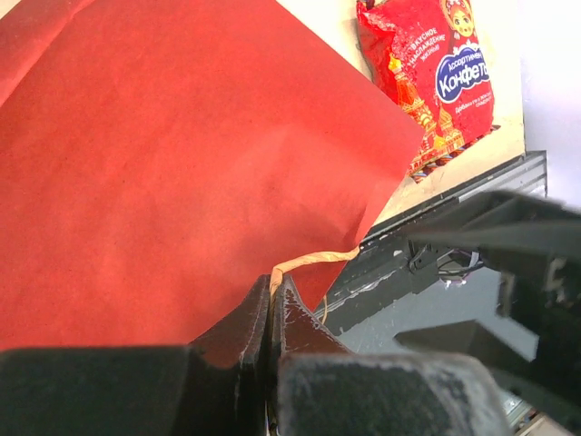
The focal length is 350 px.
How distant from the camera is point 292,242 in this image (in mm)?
176

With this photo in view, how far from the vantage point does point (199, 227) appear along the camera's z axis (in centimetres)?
18.7

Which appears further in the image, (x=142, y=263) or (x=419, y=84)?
(x=419, y=84)

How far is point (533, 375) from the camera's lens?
0.775 feet

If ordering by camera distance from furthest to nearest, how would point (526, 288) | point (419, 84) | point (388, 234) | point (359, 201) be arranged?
point (388, 234)
point (419, 84)
point (526, 288)
point (359, 201)

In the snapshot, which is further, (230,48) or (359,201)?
(230,48)

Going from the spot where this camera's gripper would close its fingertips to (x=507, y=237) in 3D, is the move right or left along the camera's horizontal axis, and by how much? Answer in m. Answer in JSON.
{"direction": "right", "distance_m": 0.137}

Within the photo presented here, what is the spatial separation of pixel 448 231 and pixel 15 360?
0.768ft

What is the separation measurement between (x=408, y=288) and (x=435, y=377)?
1.896 ft

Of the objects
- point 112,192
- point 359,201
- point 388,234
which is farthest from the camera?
point 388,234

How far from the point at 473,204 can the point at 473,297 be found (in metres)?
0.49

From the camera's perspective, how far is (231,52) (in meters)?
0.21

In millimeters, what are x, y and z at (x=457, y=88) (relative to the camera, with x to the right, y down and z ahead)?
(226, -184, 485)

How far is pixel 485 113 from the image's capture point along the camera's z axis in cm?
51.3

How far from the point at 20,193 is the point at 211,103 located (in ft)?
0.38

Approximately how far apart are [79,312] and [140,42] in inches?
6.21

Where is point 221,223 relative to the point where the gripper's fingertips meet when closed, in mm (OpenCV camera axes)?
(-31, -23, 37)

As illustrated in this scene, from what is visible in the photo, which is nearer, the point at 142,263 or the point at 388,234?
the point at 142,263

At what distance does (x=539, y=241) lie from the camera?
201 mm

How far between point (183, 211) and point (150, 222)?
0.065 feet

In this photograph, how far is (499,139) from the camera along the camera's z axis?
0.65 metres

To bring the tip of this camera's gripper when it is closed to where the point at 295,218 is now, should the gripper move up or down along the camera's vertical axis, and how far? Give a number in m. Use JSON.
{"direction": "up", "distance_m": 0.026}

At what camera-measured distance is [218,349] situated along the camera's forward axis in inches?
2.96

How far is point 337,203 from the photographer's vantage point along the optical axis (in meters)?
0.17

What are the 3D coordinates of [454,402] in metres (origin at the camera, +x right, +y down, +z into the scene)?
(0.015, 0.017, 0.033)

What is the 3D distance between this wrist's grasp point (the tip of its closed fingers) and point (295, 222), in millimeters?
39

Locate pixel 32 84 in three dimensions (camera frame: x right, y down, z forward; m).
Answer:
(-0.148, -0.077, 0.196)
